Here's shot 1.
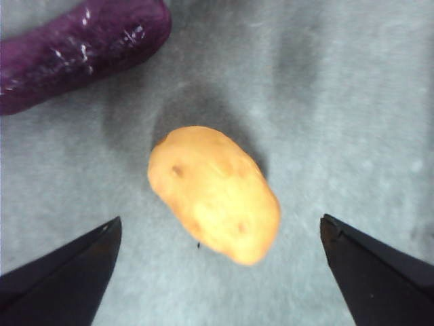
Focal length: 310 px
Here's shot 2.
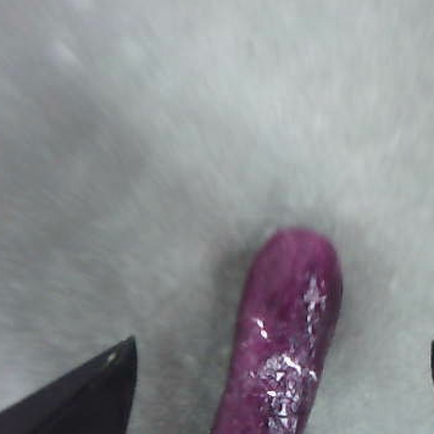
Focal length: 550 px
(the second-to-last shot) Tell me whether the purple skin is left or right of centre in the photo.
left
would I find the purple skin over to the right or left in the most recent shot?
right
